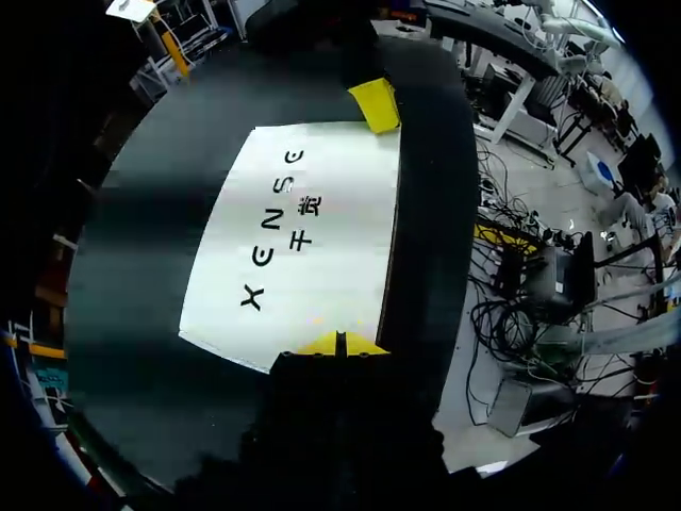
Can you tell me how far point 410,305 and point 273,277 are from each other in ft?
0.350

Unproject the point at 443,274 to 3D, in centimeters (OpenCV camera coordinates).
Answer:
(8.5, 2.0, 17.6)

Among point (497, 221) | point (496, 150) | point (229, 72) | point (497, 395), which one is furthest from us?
point (496, 150)

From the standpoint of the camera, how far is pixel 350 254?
0.121 m

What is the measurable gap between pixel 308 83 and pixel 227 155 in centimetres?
16.4

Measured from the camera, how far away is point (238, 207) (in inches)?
5.82

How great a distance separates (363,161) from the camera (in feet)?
0.452

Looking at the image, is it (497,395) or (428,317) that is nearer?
(428,317)

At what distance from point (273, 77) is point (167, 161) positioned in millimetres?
218

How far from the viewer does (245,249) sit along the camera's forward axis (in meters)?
0.136

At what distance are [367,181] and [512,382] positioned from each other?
0.991 m

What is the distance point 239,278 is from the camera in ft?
0.430

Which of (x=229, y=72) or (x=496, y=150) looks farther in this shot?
(x=496, y=150)

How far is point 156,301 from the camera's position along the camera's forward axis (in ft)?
0.583

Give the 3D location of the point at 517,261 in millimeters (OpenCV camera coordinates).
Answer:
(798, 50, 797)

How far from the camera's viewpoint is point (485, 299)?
0.776 meters

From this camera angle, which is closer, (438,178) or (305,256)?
(305,256)

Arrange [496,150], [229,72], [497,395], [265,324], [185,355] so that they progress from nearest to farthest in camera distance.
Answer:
[265,324]
[185,355]
[229,72]
[497,395]
[496,150]

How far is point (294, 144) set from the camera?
0.509 feet

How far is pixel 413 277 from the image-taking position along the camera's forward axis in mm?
176

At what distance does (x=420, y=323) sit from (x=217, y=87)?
1.612ft

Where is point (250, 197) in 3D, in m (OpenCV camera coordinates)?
(-0.065, -0.038, 0.148)

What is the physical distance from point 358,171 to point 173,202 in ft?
0.750
